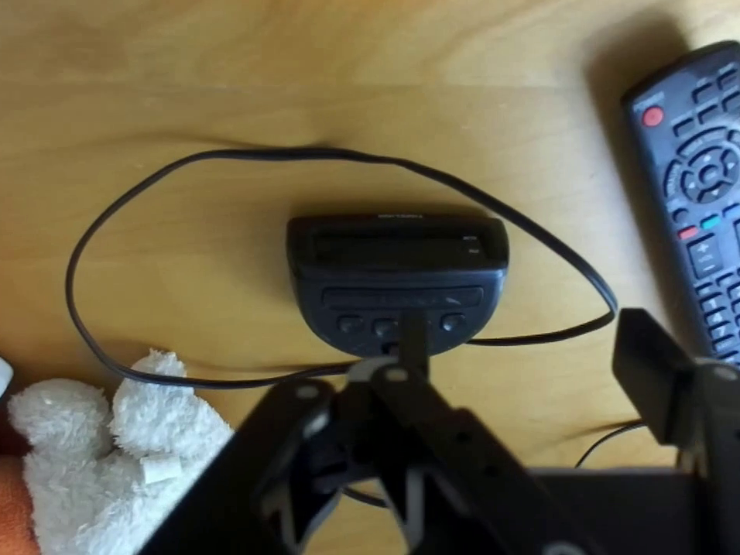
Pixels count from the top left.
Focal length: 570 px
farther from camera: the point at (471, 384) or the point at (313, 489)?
Comparing the point at (313, 489) and the point at (471, 384), the more distant object is the point at (471, 384).

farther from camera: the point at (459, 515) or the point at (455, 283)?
Comparing the point at (455, 283) and the point at (459, 515), the more distant object is the point at (455, 283).

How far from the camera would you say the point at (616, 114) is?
Relative to the camera, the point at (616, 114) sits at a depth of 250 mm.

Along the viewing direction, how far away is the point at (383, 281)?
Seen from the camera, the point at (383, 281) lies at a depth of 243 mm.

